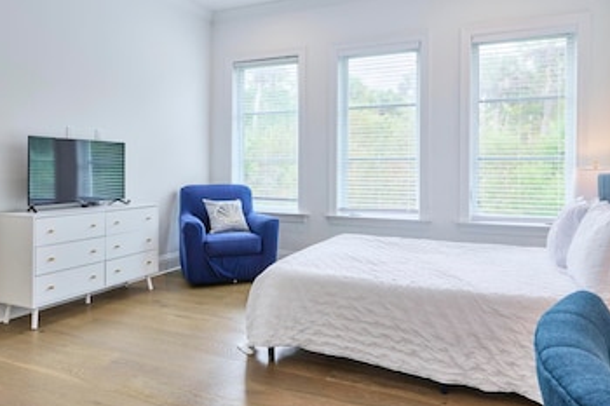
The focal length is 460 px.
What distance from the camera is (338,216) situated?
4921 mm

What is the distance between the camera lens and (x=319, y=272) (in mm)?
2673

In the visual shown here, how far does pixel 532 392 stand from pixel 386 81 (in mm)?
3310

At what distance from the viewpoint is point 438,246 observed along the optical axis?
3.43 meters

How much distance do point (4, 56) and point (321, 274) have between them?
9.48 feet

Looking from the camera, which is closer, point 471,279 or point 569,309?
point 569,309

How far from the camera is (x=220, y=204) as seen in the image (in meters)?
4.74

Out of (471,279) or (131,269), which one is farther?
(131,269)

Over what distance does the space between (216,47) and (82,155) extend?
2370 millimetres

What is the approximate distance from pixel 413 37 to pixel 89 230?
136 inches

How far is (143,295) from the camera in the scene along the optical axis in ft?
13.7

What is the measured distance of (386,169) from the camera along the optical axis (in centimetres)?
477

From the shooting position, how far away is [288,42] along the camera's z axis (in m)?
5.04

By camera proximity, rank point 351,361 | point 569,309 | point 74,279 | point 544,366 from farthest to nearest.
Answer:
1. point 74,279
2. point 351,361
3. point 569,309
4. point 544,366

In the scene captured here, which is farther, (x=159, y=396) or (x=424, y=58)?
(x=424, y=58)

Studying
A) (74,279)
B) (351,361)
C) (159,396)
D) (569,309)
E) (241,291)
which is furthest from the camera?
(241,291)

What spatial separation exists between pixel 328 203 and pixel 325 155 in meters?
0.51

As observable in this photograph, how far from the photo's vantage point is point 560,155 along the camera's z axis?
4.10 meters

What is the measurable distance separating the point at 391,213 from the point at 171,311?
233 cm

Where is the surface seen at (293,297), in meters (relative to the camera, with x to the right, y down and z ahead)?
(-0.06, 0.53, 2.70)

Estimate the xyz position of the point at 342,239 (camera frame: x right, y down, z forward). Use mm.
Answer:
(294, 269, 3623)

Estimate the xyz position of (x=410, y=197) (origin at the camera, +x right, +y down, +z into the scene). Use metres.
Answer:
(1.08, -0.07, 4.68)

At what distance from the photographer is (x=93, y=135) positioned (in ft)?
13.5
